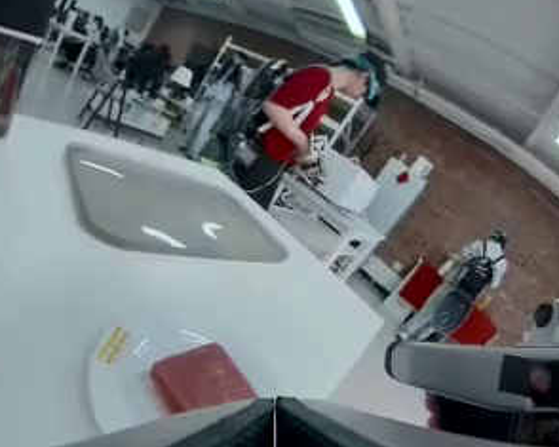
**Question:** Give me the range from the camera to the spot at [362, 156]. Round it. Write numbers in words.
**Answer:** Thirteen feet.

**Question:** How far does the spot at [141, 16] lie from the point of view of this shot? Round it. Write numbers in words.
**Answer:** Fifteen feet.

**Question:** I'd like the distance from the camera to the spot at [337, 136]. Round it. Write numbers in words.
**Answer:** Twelve feet.

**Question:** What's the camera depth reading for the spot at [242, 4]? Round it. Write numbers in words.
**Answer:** Sixteen feet.

